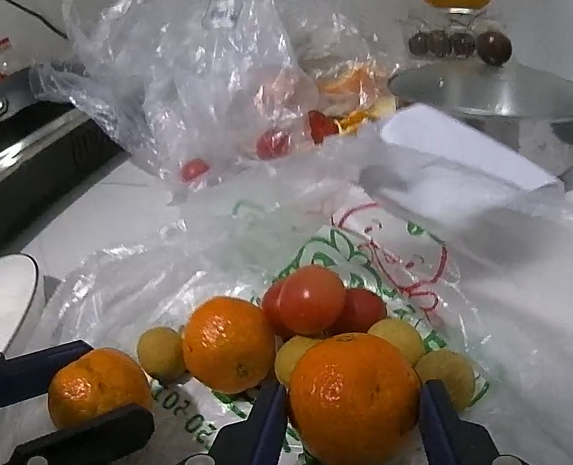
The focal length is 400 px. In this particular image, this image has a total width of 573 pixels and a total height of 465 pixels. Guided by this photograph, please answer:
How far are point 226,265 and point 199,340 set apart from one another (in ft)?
0.218

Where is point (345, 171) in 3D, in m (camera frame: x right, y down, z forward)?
(0.025, -0.026, 0.169)

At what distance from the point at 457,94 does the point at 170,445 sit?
0.934 ft

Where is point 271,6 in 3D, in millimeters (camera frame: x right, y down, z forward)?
(-20, -201, 313)

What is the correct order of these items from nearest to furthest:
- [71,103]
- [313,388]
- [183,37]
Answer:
[313,388] → [183,37] → [71,103]

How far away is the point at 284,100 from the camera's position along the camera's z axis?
0.322m

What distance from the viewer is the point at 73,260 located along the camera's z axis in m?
0.306

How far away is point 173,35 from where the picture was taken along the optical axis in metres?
0.314

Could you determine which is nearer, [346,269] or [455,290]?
[455,290]

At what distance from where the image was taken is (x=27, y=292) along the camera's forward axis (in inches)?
9.16

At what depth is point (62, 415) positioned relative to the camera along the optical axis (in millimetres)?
123

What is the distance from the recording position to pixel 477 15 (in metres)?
0.362

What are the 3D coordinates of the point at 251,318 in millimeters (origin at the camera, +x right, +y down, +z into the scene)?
(-14, 34, 157)

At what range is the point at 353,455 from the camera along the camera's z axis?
10.1 cm

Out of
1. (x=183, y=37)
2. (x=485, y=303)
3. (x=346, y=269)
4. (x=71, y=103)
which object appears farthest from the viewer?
(x=71, y=103)

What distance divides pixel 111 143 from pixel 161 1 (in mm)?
252

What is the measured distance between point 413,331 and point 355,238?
0.054m

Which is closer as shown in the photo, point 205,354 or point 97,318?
point 205,354

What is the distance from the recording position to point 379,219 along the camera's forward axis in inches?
6.87

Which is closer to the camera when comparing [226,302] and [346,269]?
[226,302]

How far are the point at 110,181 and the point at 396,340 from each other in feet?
1.319

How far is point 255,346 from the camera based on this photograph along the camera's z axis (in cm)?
15.3

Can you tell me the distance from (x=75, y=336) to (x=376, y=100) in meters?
0.330
